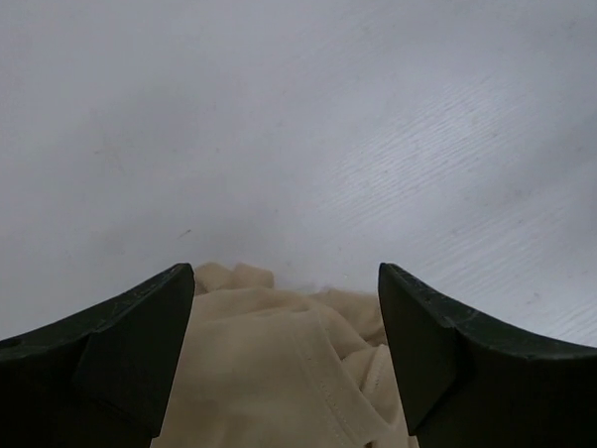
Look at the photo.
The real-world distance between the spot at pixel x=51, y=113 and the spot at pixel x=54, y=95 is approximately 15 millimeters.
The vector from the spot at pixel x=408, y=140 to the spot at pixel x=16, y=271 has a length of 321 millimeters.
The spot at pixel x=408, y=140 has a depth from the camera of 279 millimeters.
